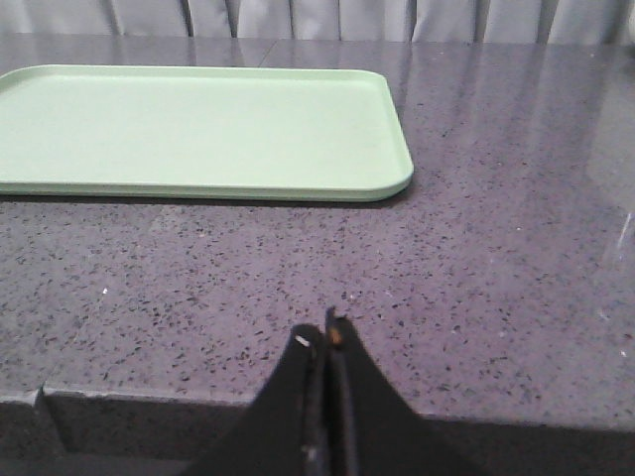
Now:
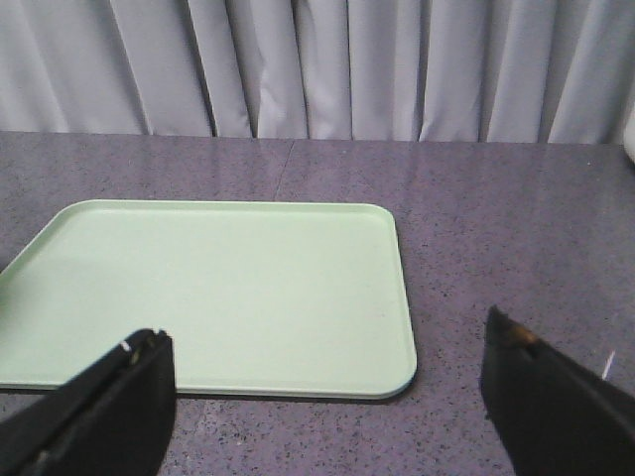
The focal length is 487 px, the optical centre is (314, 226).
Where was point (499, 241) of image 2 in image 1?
[502, 101]
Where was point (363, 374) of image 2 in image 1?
[351, 185]
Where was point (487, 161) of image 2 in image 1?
[485, 53]
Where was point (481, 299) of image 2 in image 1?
[484, 138]
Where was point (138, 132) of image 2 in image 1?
[108, 33]
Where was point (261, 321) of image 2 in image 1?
[234, 148]
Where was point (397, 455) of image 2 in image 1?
[390, 244]
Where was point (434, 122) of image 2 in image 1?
[427, 18]
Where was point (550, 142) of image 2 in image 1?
[550, 42]
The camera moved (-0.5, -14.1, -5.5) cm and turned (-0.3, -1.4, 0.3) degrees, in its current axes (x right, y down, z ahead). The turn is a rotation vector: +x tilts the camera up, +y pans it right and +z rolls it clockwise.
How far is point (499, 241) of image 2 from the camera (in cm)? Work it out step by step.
In image 1: (502, 101)
Lens distortion: small
With the camera's turn undone = (502, 101) rotated by (0.3, 1.4, -0.3) degrees = (515, 96)
Shift in y = 96 - 241 = -145 px
Pixels from centre = 96 - 226 = -130 px
Depth = (focal length · move down - pixels from centre · move ahead) / shift = (487 · (-14.1) - (-130) · (-5.5)) / (-145) = (-6866.7 - 715) / (-145) = -7581.7 / (-145) = 52.3 cm
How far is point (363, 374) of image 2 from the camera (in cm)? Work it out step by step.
In image 1: (351, 185)
Lens distortion: small
With the camera's turn undone = (351, 185) rotated by (0.3, 1.4, -0.3) degrees = (363, 182)
Shift in y = 182 - 374 = -192 px
Pixels from centre = 182 - 226 = -44 px
Depth = (focal length · move down - pixels from centre · move ahead) / shift = (487 · (-14.1) - (-44) · (-5.5)) / (-192) = (-6866.7 - 242) / (-192) = -7108.7 / (-192) = 37.0 cm
